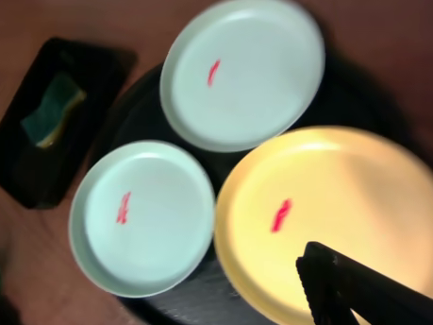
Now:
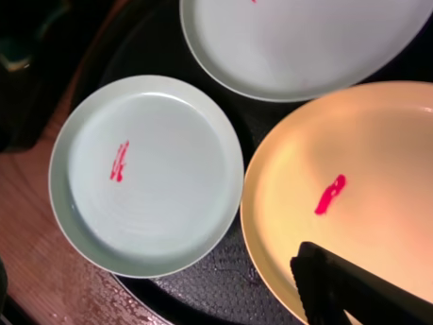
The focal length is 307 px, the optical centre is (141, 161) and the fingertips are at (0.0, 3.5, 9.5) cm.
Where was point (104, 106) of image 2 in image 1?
[111, 167]
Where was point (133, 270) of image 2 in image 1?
[133, 292]
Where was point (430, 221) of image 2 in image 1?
[354, 227]
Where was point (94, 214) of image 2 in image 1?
[105, 252]
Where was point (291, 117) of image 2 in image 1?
[244, 160]
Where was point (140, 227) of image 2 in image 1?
[139, 259]
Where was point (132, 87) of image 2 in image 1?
[131, 151]
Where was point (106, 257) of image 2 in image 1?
[113, 284]
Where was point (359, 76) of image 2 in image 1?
[286, 125]
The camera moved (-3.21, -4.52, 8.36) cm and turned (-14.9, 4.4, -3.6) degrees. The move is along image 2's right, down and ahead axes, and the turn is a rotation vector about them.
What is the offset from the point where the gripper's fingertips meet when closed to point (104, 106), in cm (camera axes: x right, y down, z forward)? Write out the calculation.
In image 1: (111, 167)
Lens distortion: small
Without the rotation = (111, 167) rotated by (14.9, -4.4, 3.6) degrees = (88, 83)
Disparity in y = 83 - 106 = -23 px
Pixels from centre = 83 - 161 = -78 px
Depth = (focal length * move down - pixels from centre * move ahead) / disparity = (307 * (-4.52) - (-78) * 8.36) / (-23) = (-1387.64 - (-652.08)) / (-23) = -735.56 / (-23) = 32.0 cm
Right of the camera = (x - centre x) * depth / focal length = (104 - 141) * 32.0 / 307 = -3.9 cm
Down from the camera = (y - centre y) * depth / focal length = (106 - 161) * 32.0 / 307 = -5.7 cm
From the fingertips = (right, down, depth) - fingertips = (-3.9, -5.7, 32.0) - (0.0, 3.5, 9.5) = (-3.9, -9.2, 22.5) cm
Between the fingers? no
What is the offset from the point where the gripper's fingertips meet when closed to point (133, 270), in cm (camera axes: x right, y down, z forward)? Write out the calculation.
In image 1: (133, 292)
Lens distortion: small
Without the rotation = (133, 292) rotated by (14.9, -4.4, 3.6) degrees = (105, 204)
Disparity in y = 204 - 270 = -66 px
Pixels from centre = 204 - 161 = 43 px
Depth = (focal length * move down - pixels from centre * move ahead) / disparity = (307 * (-4.52) - 43 * 8.36) / (-66) = (-1387.64 - 359.48) / (-66) = -1747.12 / (-66) = 26.5 cm
Right of the camera = (x - centre x) * depth / focal length = (133 - 141) * 26.5 / 307 = -0.7 cm
Down from the camera = (y - centre y) * depth / focal length = (270 - 161) * 26.5 / 307 = 9.4 cm
From the fingertips = (right, down, depth) - fingertips = (-0.7, 9.4, 26.5) - (0.0, 3.5, 9.5) = (-0.7, 5.9, 17.0) cm
Between the fingers? no
